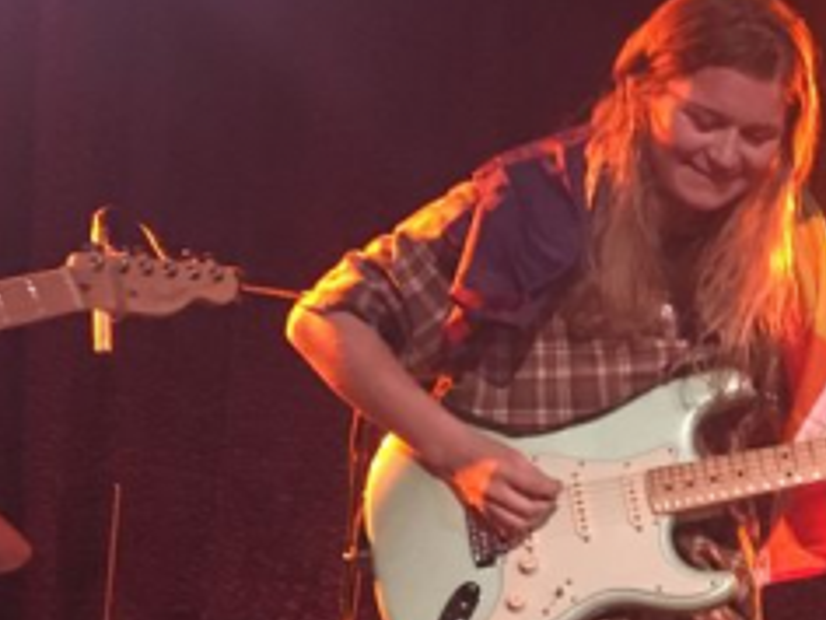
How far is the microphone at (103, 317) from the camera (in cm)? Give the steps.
Edge pixels: (99, 208), (104, 355)
Real size parallel to the image plane ≈ 22.2 cm
Apparent size = √((104 - 99)² + (355 - 208)²) = 147 px
Focal length ≈ 1980 px
Depth = focal length × real size / apparent size = 1980 × 22.2 / 147 = 299.0 cm
